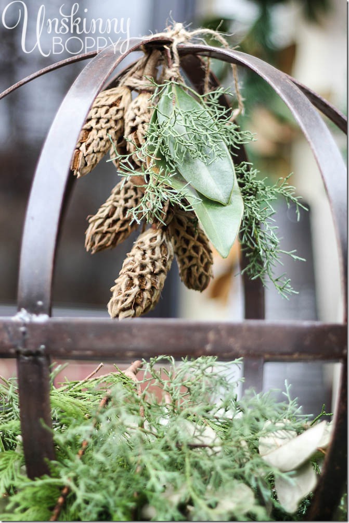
- From this vantage point, how far off is the curved metal strip at pixel x=45, y=246 in cm?
- Approximately 46 centimeters.
- From this vantage point, how far off is the magnolia leaf at pixel x=188, y=158 in cm?
- Approximately 57 centimeters.
- From this vantage point, how far off is the cluster of pine cones at pixel x=129, y=195 in cm?
- Approximately 62 centimeters.
- From this vantage point, how far off is the dried pine cone at pixel x=101, y=128 in cm?
- Approximately 57 centimeters.
- From this vantage point, how far off is the hanging twine loop at pixel x=175, y=59 in cm?
- Approximately 59 centimeters.
- From this vantage point, how far off is pixel x=259, y=304 in cm?
- Approximately 72 centimeters.
- So how far away from us is pixel x=33, y=218 in this picture in cm?
- Estimated at 47 centimeters.
- how far pixel x=259, y=304 from the hanging twine loop at pixel x=175, y=59
Answer in cm.
- About 27 centimeters apart.
